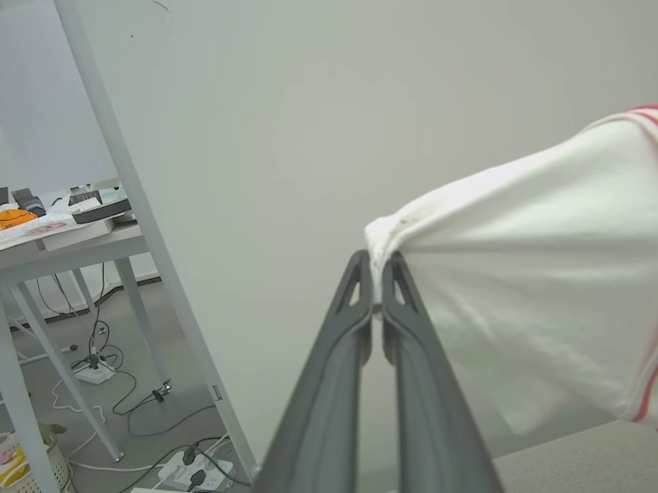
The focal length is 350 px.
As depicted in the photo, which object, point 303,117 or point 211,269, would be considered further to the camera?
point 211,269

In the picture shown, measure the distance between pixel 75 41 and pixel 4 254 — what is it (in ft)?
1.429

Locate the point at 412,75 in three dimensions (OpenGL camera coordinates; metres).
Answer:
(0.118, 0.244, -0.480)

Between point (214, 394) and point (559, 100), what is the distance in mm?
763

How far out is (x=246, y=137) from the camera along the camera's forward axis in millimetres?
511

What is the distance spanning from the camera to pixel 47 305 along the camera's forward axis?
8.224 ft

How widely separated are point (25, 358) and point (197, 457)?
170.5cm

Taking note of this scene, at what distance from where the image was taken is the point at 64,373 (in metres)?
1.107

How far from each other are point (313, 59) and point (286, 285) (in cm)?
34.3

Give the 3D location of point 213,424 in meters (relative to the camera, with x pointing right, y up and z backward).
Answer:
(-0.399, -0.617, -1.251)

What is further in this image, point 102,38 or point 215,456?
point 215,456

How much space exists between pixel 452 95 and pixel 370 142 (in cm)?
13.6

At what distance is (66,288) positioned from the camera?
255.5cm

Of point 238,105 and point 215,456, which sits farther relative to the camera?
point 215,456

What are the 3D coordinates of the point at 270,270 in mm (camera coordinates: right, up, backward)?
(-94, -39, -578)

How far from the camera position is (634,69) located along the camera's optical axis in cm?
45.9

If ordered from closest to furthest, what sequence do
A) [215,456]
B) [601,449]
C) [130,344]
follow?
[601,449]
[215,456]
[130,344]

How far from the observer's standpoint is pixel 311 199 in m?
0.538

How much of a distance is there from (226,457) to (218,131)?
0.967 m

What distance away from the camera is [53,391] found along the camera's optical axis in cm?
170.5

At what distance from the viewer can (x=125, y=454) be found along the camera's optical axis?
48.05 inches

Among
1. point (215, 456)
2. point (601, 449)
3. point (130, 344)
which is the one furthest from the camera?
point (130, 344)

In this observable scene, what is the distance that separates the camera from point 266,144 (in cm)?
51.4
